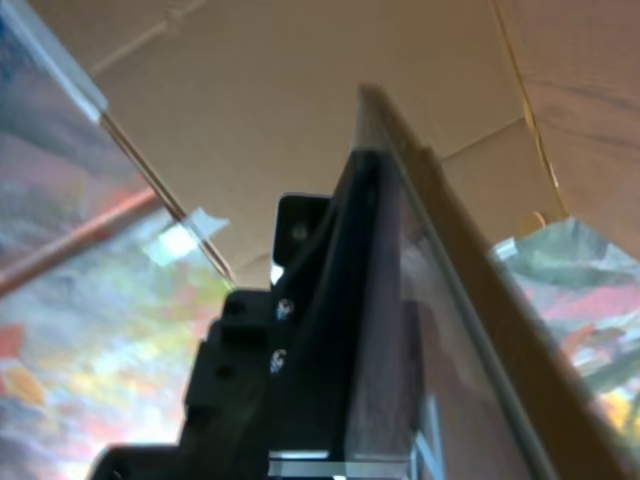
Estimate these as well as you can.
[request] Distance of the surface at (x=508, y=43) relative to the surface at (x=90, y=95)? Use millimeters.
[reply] Approx. 642 millimeters.
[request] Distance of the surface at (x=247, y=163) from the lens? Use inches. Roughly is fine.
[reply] Approx. 28 inches.
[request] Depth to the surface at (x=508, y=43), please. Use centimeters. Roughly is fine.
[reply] Approx. 64 centimeters.
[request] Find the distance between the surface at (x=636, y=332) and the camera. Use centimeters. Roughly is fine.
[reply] Approx. 92 centimeters.
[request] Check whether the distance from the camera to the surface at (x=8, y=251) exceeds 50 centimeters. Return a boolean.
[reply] True
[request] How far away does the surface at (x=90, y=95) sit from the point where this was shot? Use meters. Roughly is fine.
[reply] Approx. 0.67 meters.
